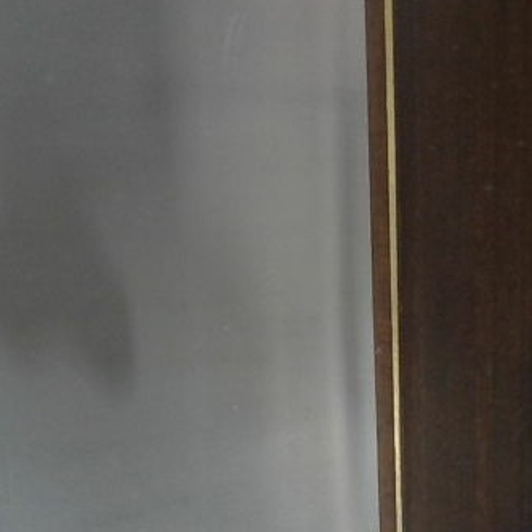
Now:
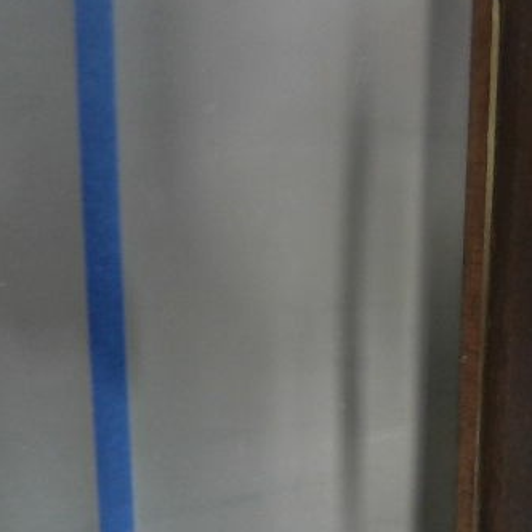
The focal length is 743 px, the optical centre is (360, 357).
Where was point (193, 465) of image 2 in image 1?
[59, 484]
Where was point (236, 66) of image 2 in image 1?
[78, 30]
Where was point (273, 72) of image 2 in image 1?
[125, 36]
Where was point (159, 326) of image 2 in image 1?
[4, 332]
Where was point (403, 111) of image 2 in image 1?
[288, 76]
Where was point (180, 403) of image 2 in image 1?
[37, 416]
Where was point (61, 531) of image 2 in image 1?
out of view
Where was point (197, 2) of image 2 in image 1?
out of view
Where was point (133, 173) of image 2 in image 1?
out of view
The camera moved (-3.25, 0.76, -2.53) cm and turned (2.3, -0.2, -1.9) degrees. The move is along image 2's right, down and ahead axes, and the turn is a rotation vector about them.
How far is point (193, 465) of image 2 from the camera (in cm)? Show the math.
Match in image 1: (59, 484)
Lens distortion: small
Corrected for the turn = (59, 484) rotated by (-2.3, 0.2, 1.9) degrees = (55, 505)
Disparity in x = 55 - 193 = -138 px
Pixels from centre = 55 - 360 = -305 px
Depth = (focal length · move right - pixels from centre · move ahead) / disparity = (743 · (-3.25) - (-305) · (-2.53)) / (-138) = (-2414.75 - 771.65) / (-138) = -3186.4 / (-138) = 23.1 cm
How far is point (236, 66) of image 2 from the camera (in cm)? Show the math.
Match in image 1: (78, 30)
Lens distortion: small
Corrected for the turn = (78, 30) rotated by (-2.3, 0.2, 1.9) degrees = (96, 56)
Disparity in x = 96 - 236 = -140 px
Pixels from centre = 96 - 360 = -264 px
Depth = (focal length · move right - pixels from centre · move ahead) / disparity = (743 · (-3.25) - (-264) · (-2.53)) / (-140) = (-2414.75 - 667.92) / (-140) = -3082.67 / (-140) = 22.0 cm
